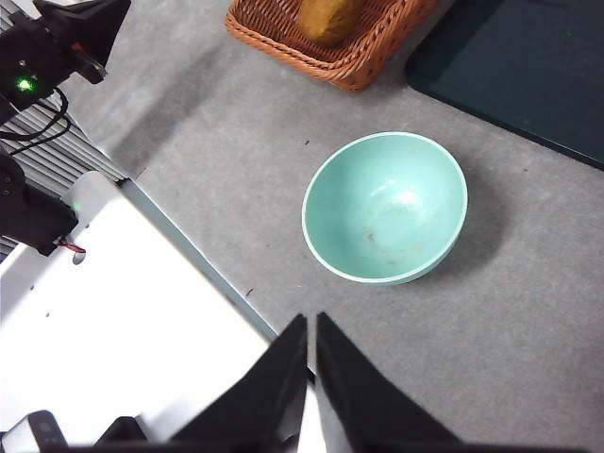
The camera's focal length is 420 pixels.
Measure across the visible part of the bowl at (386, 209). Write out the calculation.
Physical size ≈ 12.1 cm
Edge pixels: (302, 208), (467, 208)
Size in the image = 467 - 302 = 165 px
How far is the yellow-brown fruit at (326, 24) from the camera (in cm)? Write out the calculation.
Physical size ≈ 6.1 cm
Edge pixels: (296, 24), (357, 24)
Size in the image = 357 - 296 = 61 px
Distance = focal length · physical size / size in the image = 420 · 6.1 / 61 = 42.0 cm
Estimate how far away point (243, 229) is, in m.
0.413
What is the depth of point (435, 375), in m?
0.299
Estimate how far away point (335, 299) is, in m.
0.350
